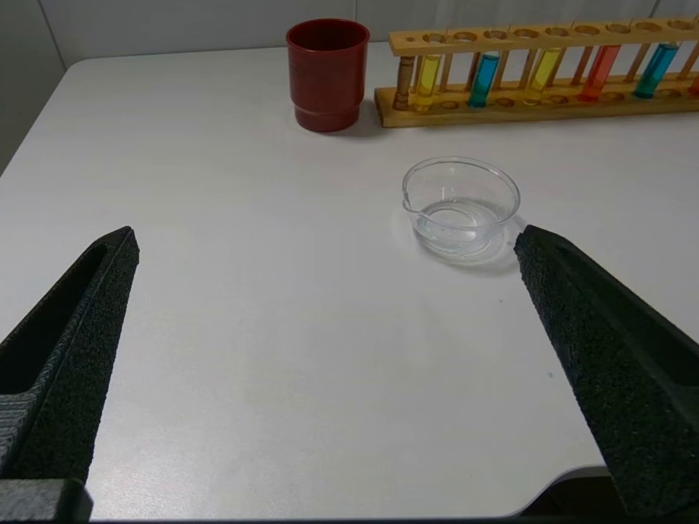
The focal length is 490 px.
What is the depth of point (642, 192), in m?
0.42
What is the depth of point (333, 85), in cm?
47.4
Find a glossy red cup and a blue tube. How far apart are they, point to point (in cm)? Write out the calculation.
Glossy red cup: pixel (328, 99), depth ≈ 48.4 cm
Blue tube: pixel (663, 55), depth ≈ 46.0 cm
Difference in the image plane ≈ 31.8 cm
Depth difference = 48.4 - 46.0 = 2.4 cm
Total distance = √(difference in the image plane² + depth difference²) = √(31.8² + 2.4²) = 31.9 cm
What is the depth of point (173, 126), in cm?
53.2
